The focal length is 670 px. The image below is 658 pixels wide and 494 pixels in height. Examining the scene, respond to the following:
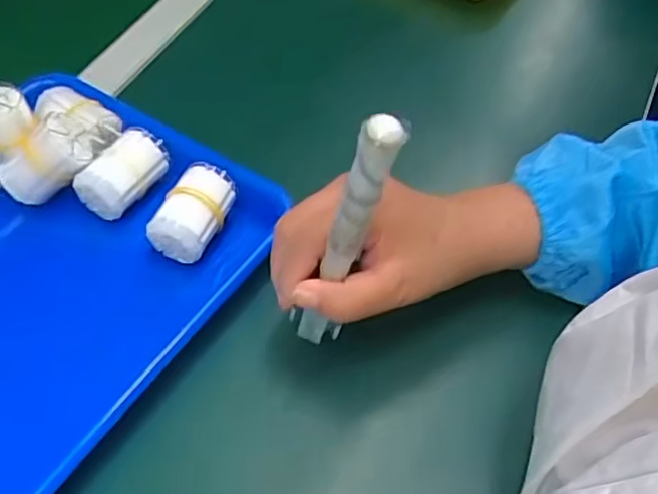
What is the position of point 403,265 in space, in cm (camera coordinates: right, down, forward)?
(3.9, 1.0, 35.2)

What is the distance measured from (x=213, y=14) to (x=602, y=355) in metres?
0.489

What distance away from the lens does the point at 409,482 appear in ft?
1.475

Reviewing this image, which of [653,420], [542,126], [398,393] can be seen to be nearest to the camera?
[653,420]

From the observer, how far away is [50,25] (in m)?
1.322

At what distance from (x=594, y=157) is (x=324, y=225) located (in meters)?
0.184

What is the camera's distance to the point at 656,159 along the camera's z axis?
424 millimetres

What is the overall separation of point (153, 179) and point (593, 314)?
31.0cm

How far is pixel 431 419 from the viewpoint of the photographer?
1.468ft

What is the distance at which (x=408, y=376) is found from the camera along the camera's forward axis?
1.461ft

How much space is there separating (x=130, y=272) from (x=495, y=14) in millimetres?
426

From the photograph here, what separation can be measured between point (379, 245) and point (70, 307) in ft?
0.890

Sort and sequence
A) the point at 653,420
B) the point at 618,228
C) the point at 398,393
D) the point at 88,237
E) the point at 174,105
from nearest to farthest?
the point at 653,420, the point at 618,228, the point at 398,393, the point at 88,237, the point at 174,105

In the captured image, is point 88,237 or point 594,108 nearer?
point 88,237

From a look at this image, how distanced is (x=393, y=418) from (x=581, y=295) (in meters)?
0.147

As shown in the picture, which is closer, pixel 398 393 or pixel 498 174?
pixel 398 393

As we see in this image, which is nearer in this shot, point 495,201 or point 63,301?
point 495,201

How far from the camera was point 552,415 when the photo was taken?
0.325m

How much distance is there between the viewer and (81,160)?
17.89 inches

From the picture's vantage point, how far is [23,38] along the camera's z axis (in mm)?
1351

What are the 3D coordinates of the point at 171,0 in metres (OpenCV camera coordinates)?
(-0.153, -0.238, 0.650)

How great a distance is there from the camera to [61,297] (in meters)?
0.501

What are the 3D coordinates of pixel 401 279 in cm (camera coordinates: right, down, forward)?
(3.8, 1.7, 35.3)
